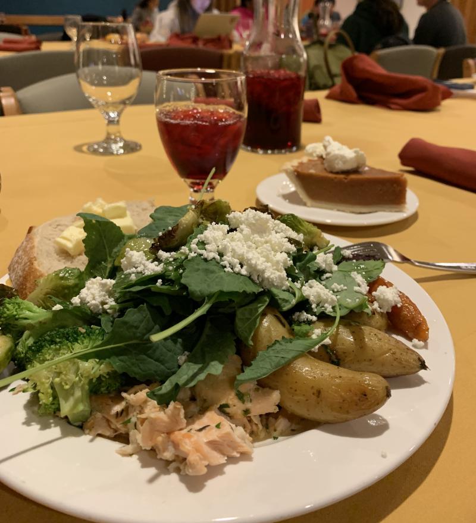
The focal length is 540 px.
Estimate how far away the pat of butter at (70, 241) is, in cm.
40.6
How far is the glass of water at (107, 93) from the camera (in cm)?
65.1
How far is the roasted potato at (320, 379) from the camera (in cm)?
25.7
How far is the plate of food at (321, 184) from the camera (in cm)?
52.9
